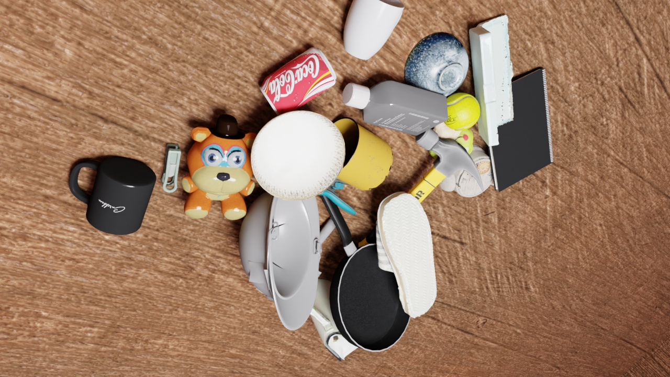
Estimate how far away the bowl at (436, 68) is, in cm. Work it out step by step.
Endpoints: (404, 65), (468, 65)
Physical span ≈ 10.8 cm
Apparent span = 468 - 404 = 64 px
Focal length ≈ 480 px
Distance = focal length × physical span / apparent span = 480 × 10.8 / 64 = 81.0 cm
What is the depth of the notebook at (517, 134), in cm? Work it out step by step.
Endpoints: (543, 68), (499, 190)
Physical span ≈ 25.5 cm
Apparent span = √((543 - 499)² + (190 - 68)²) = 130 px
Distance = focal length × physical span / apparent span = 480 × 25.5 / 130 = 94.2 cm
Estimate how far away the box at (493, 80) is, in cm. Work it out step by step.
Endpoints: (487, 20), (497, 145)
Physical span ≈ 21.7 cm
Apparent span = √((497 - 487)² + (145 - 20)²) = 125 px
Distance = focal length × physical span / apparent span = 480 × 21.7 / 125 = 83.3 cm
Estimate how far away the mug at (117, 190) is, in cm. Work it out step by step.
Endpoints: (68, 185), (154, 185)
Physical span ≈ 12.6 cm
Apparent span = 154 - 68 = 86 px
Distance = focal length × physical span / apparent span = 480 × 12.6 / 86 = 70.3 cm
